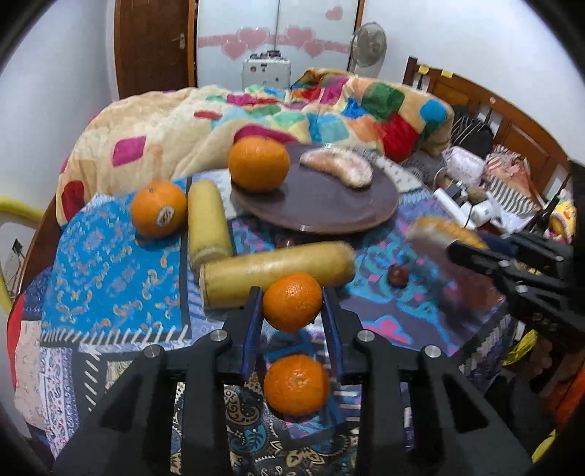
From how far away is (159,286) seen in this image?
0.162m

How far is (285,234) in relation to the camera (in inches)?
8.38

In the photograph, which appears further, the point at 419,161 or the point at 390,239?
the point at 419,161

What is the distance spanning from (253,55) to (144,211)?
1813 mm

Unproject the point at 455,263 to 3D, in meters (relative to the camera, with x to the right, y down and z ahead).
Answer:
(0.122, 0.021, 0.136)

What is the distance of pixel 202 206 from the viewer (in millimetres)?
193

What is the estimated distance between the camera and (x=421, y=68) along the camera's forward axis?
1059 mm

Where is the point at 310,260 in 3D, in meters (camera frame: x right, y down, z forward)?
(0.011, 0.016, 0.149)

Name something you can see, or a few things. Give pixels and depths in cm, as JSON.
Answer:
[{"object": "small mandarin", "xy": [293, 301], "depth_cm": 10.5}]

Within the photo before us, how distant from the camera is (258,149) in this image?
21.4cm

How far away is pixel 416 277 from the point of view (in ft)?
0.609

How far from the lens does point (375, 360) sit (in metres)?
0.061

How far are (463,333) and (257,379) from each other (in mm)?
171

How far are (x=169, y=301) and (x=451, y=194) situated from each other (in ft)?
2.524

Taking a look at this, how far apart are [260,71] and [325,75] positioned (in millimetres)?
743

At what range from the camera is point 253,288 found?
0.113 metres

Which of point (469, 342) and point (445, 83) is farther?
point (445, 83)

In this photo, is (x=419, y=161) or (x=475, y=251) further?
(x=419, y=161)
